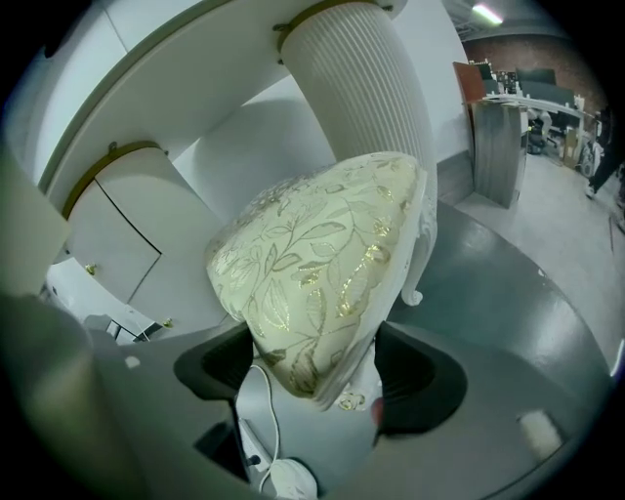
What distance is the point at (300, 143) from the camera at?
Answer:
It's 22.2 inches away.
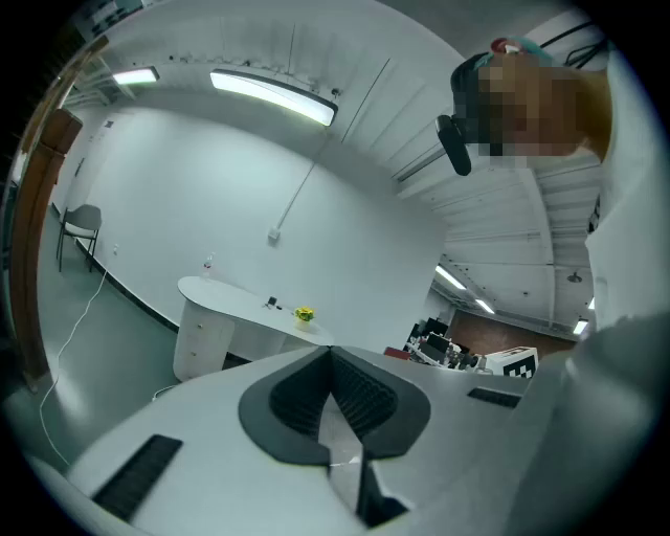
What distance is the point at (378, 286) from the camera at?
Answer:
It's 66.3 inches away.
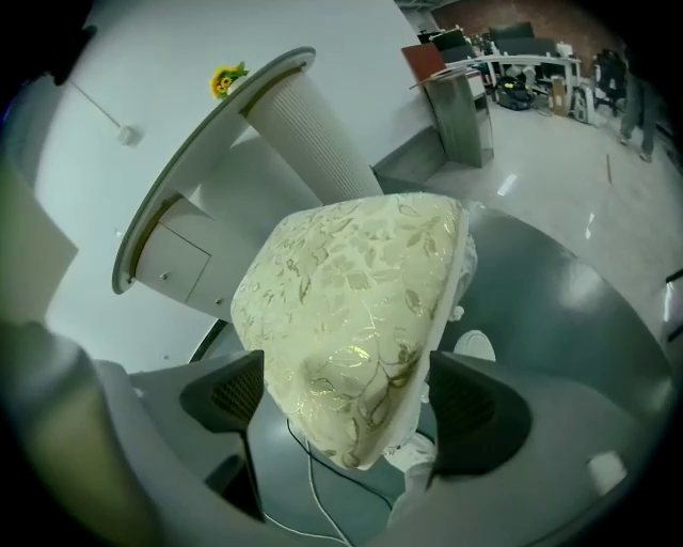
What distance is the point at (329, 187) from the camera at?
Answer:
It's 24.2 inches away.
